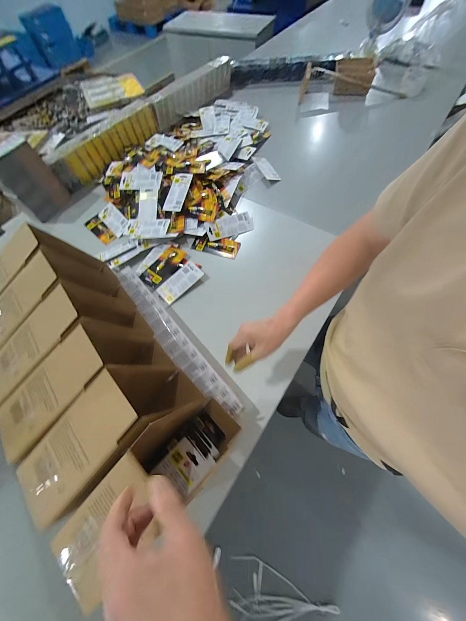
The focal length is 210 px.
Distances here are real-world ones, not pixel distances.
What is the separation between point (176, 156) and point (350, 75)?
37.27 inches

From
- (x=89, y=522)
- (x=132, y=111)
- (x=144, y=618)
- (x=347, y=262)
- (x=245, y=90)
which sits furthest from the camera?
(x=245, y=90)

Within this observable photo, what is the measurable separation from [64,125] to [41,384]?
1.43 metres

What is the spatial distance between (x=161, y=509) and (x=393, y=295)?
1.076 feet

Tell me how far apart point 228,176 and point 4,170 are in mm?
689

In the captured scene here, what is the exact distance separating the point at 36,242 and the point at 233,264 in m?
0.46

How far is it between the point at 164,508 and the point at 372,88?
1528 millimetres

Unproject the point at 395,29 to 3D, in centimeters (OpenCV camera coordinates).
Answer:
(77.7, -134.7, 102.7)

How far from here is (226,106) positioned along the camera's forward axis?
103.1 cm

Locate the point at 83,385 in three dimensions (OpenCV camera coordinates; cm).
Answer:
(-22.2, 11.1, 31.7)

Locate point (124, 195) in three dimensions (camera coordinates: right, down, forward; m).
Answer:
(-0.402, -0.426, 0.794)

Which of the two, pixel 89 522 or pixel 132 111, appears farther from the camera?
pixel 132 111

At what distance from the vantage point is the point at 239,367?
1.323 feet

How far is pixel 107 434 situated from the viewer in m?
0.29

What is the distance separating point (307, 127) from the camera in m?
0.98

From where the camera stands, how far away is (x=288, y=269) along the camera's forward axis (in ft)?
2.20

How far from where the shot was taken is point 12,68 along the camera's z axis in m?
1.18

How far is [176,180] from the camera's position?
742mm

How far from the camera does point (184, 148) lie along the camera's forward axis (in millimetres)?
822

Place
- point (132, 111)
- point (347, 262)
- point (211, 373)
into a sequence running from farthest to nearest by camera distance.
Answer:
point (132, 111)
point (211, 373)
point (347, 262)

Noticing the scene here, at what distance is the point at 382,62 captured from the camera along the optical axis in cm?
106.3

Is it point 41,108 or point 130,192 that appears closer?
point 130,192

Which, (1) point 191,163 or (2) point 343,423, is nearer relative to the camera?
(2) point 343,423
